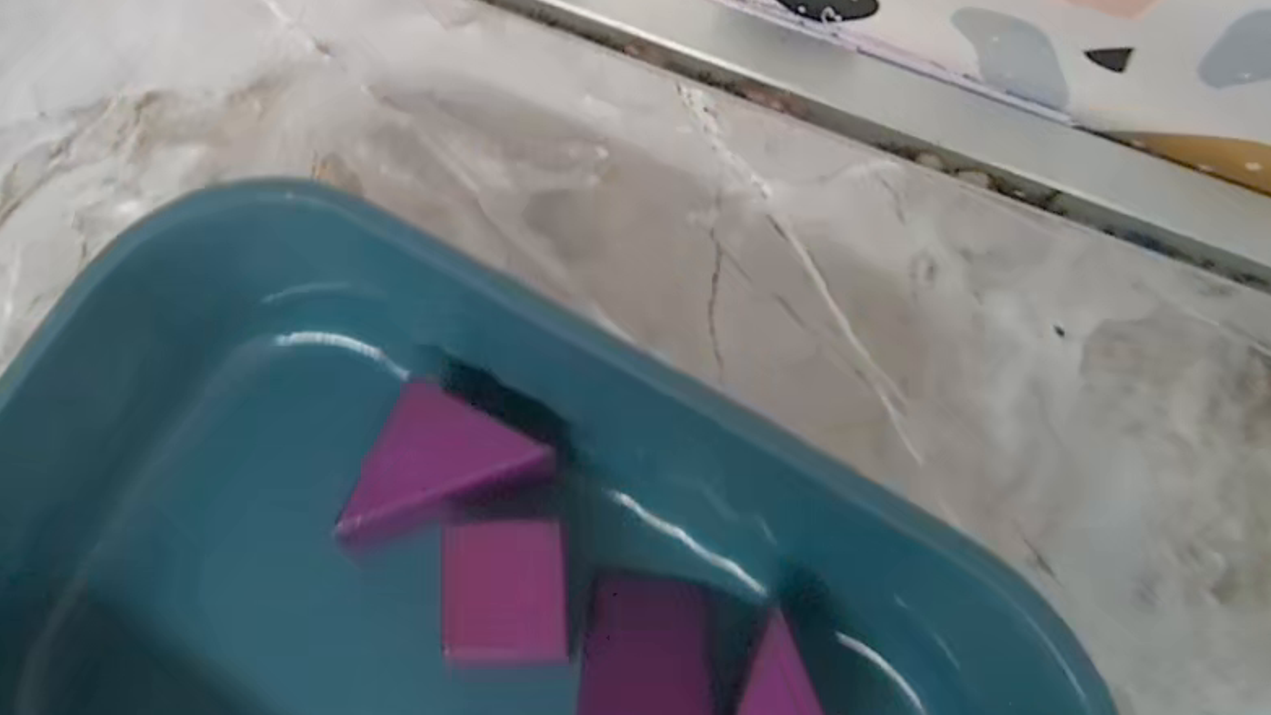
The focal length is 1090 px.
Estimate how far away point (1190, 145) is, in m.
0.335
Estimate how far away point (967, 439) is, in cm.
29.1
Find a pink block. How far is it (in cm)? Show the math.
Pixel: (501, 563)
Endpoints: (443, 594), (565, 591)
Size in pixels = sqrt((565 - 443)^2 + (594 - 591)^2) = 122 px
Physical size ≈ 2.8 cm
Distance from the camera = focal length * physical size / size in pixels = 1090 * 2.8 / 122 = 25.0 cm
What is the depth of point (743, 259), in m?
0.316
